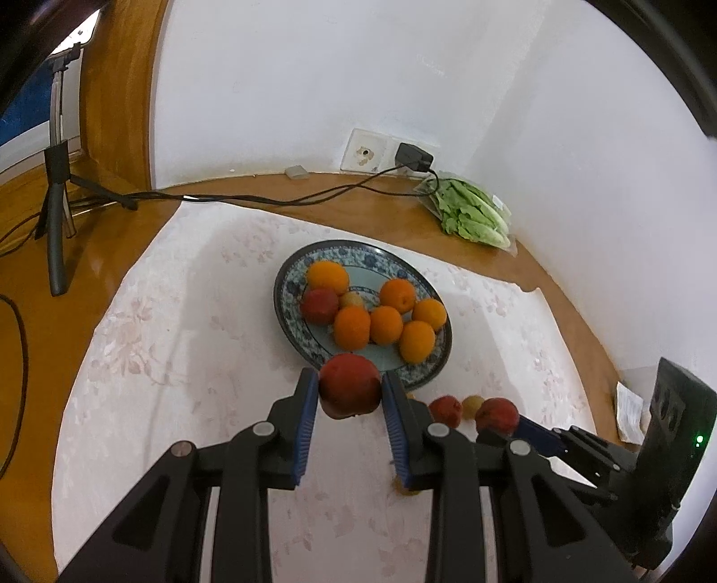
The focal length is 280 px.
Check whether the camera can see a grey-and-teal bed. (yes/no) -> no
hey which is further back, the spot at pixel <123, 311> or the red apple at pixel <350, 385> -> Probably the spot at pixel <123, 311>.
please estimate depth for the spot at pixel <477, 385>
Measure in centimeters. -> 25.6 cm, roughly.
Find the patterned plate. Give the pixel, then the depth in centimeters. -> <291, 323>, 21.9 cm
